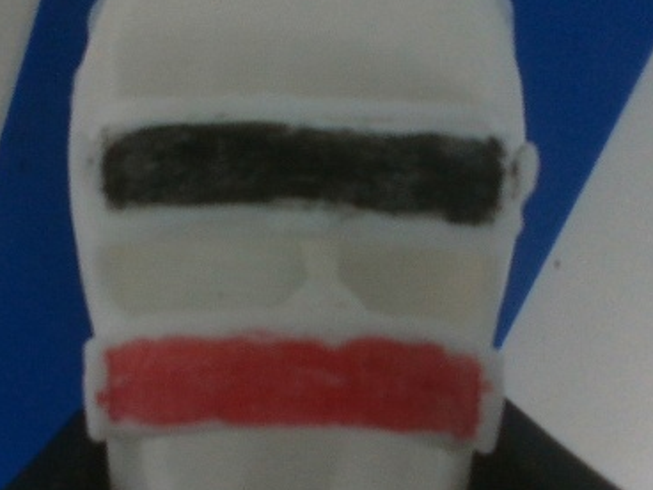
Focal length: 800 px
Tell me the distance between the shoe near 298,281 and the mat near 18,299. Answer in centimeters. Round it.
7
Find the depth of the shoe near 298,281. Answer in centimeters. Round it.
9
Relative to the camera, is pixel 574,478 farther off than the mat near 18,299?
No.
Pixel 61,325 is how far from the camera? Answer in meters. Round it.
0.14
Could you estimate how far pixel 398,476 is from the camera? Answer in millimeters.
89
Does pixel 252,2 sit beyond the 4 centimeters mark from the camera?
Yes.
